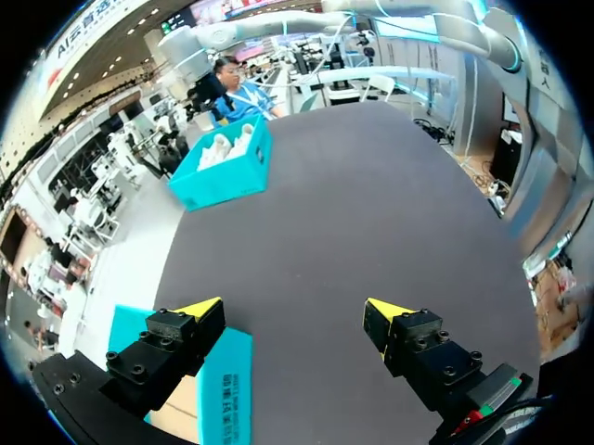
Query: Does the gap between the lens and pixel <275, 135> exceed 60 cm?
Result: yes
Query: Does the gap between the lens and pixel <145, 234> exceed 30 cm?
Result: yes
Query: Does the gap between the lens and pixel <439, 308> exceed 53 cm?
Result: no
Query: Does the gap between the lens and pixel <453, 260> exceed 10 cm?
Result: yes
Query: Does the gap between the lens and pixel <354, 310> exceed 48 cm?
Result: no
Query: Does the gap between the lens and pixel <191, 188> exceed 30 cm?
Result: yes
